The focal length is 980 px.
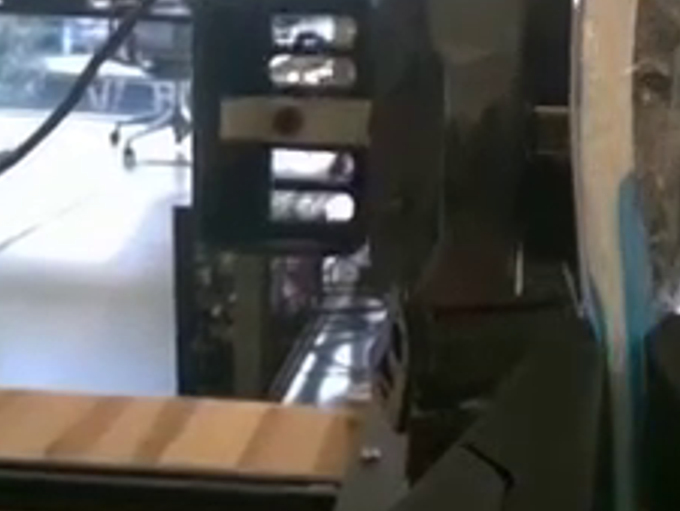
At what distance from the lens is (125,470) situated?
1.826ft

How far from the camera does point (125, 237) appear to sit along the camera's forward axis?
3774 millimetres

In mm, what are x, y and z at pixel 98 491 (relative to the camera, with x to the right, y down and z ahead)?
(-118, 119, 542)

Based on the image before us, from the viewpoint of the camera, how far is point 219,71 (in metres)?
0.21

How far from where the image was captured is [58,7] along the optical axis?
376.0 centimetres

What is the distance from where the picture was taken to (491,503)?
0.07 meters

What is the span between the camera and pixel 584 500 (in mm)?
65

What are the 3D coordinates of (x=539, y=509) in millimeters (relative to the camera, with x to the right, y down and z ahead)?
(13, 17, 64)

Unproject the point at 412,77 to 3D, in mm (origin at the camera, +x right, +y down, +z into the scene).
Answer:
(15, -35, 194)

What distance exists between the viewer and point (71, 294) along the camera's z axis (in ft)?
10.56

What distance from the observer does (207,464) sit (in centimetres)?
58.2

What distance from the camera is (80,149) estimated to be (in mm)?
4988
